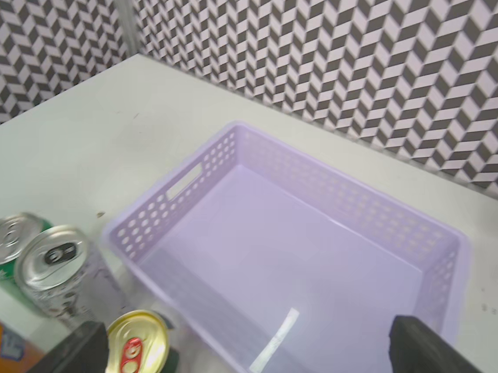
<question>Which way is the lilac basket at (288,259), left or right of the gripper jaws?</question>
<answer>The answer is right.</answer>
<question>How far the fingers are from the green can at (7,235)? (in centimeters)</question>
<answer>Looks like 28.3 cm.</answer>
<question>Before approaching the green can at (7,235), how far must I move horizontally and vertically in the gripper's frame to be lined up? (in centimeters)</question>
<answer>The in-plane displacement from the gripper axis to the green can at (7,235) amounts to 21.6 cm to the left and 9.6 cm down.</answer>
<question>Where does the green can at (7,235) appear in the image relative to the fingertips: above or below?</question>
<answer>In the image, the green can at (7,235) is above the fingertips.</answer>
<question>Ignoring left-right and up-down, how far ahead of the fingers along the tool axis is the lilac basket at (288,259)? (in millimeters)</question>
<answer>Close to 235 mm.</answer>
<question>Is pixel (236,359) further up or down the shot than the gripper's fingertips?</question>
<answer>In the shot, pixel (236,359) appears further down.</answer>
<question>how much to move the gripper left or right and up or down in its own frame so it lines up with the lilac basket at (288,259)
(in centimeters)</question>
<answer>You'd move 7.3 cm to the right and 19.7 cm down.</answer>
